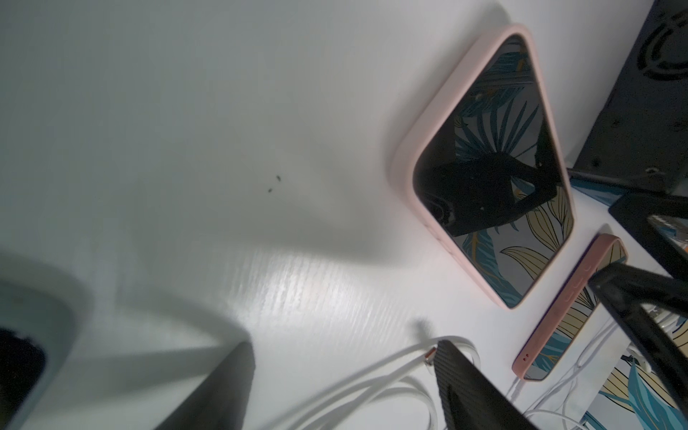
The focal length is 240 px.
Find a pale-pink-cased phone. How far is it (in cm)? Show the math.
Pixel: (605, 240)
Edge pixels: (515, 373), (614, 235)
Size in the image = √((614 - 515)² + (373 - 235)²) = 170 px
Real size ≈ 14.7 cm
Distance = focal length · real size / size in the image = 240 · 14.7 / 170 = 20.8 cm
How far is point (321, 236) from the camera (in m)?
0.093
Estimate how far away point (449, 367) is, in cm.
8.1
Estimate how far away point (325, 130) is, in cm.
8.0
